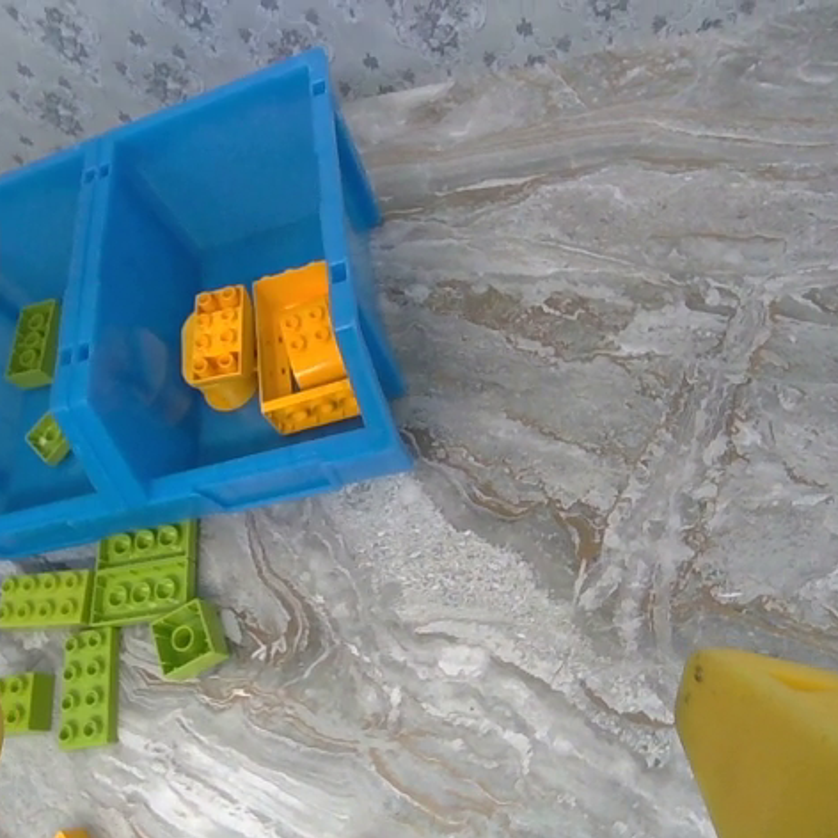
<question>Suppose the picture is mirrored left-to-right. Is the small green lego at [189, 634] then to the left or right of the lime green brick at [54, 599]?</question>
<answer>Left</answer>
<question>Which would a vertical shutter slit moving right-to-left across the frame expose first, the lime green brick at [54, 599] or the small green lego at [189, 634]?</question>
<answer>The small green lego</answer>
